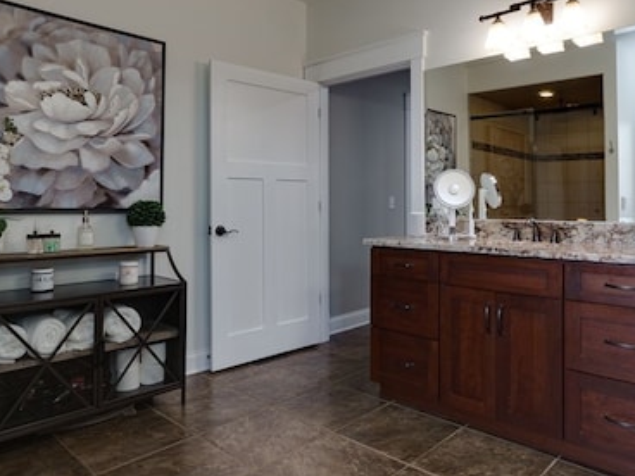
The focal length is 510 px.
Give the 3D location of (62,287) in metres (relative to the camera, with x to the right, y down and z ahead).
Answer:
(-1.28, 0.24, 2.72)

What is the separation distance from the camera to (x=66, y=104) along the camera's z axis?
8.82 ft

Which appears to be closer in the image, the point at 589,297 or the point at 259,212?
the point at 589,297

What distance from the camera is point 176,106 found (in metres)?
3.21

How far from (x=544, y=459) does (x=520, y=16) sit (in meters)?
2.25

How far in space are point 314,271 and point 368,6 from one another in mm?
1989

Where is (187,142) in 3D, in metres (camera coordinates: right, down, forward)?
(-0.82, -0.62, 3.28)

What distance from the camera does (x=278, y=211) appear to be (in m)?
3.63

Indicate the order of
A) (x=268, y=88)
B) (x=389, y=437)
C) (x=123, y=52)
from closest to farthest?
1. (x=389, y=437)
2. (x=123, y=52)
3. (x=268, y=88)

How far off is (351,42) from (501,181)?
61.6 inches

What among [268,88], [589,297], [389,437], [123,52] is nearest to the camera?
[589,297]

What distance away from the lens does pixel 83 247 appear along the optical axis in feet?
9.05

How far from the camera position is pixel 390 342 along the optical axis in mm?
2790

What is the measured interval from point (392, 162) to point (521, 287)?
2.69 meters

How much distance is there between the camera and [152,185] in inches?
122

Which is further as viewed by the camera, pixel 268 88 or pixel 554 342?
pixel 268 88

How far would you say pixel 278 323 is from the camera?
12.1 feet

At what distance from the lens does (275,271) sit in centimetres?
364

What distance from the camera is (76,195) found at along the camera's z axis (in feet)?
9.17

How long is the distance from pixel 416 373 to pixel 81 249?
6.06 ft

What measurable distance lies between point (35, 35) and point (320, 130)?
1.93 m

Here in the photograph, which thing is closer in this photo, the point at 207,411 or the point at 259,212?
the point at 207,411

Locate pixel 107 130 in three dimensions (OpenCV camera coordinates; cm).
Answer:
(-115, -61, 286)
